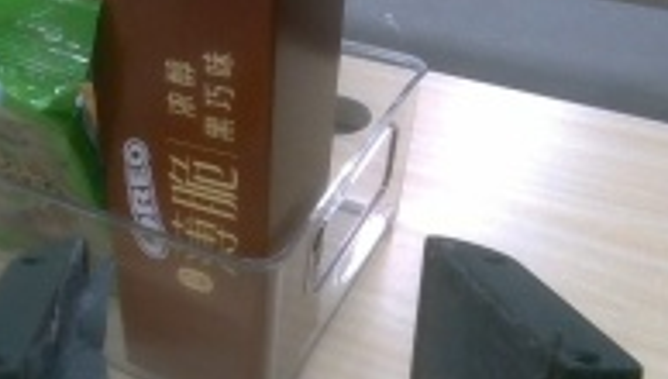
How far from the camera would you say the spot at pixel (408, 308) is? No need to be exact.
32 centimeters
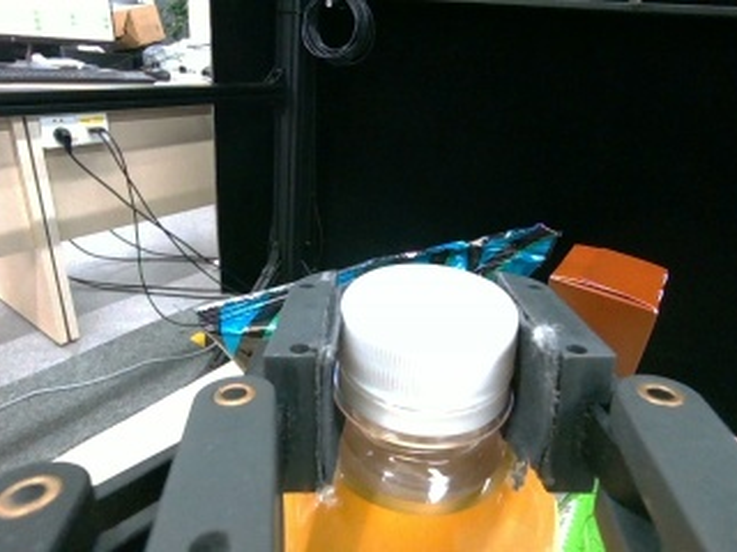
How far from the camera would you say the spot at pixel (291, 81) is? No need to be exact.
125 centimeters
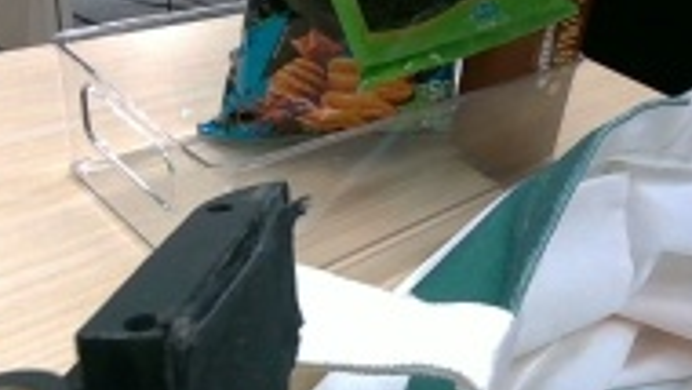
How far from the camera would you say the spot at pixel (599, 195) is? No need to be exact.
29 centimeters
